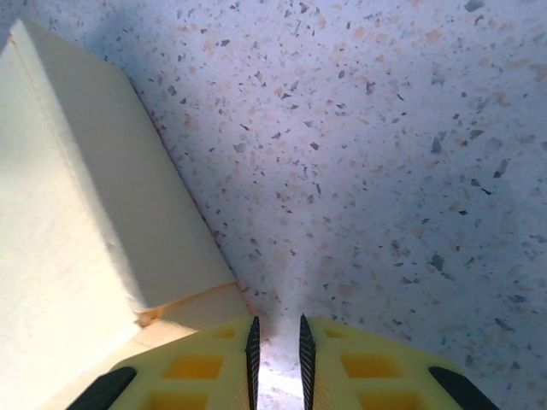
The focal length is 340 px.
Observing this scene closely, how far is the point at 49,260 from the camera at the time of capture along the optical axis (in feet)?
0.319

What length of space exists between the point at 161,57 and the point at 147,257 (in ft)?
0.285

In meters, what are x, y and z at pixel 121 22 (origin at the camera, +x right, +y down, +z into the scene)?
(-0.067, -0.081, 0.144)

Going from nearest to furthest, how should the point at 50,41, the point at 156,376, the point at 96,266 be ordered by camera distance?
the point at 156,376
the point at 96,266
the point at 50,41

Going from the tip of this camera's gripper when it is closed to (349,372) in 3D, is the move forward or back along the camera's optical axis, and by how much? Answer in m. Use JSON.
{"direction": "back", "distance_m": 0.023}

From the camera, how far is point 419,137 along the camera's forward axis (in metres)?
0.091

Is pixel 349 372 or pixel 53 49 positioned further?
pixel 53 49

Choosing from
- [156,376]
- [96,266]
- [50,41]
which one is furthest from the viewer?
[50,41]

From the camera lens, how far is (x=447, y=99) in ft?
0.290

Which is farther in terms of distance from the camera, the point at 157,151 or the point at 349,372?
the point at 157,151

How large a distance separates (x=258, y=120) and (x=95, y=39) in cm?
9.8

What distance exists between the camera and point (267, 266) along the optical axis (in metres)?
0.112

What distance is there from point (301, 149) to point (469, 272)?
0.059 metres

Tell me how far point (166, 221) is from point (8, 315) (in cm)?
6.1

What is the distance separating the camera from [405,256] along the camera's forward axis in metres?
0.093

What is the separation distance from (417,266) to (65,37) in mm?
187

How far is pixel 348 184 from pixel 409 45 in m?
0.042

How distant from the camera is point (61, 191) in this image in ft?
0.311

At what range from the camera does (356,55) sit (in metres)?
0.099

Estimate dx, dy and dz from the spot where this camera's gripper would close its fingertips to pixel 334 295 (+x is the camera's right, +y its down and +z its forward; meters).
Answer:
(0.017, -0.008, 0.009)

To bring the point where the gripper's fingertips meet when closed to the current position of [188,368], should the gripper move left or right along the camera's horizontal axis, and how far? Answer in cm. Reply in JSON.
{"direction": "left", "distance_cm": 2.0}

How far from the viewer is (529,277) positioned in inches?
3.16

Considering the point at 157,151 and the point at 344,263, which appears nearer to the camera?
the point at 344,263

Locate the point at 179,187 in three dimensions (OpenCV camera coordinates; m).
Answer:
(-0.035, -0.008, 0.123)

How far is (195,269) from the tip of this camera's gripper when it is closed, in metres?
0.032

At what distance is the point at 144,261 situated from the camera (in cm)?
8.8

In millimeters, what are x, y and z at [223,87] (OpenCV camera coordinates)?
(-18, -44, 120)
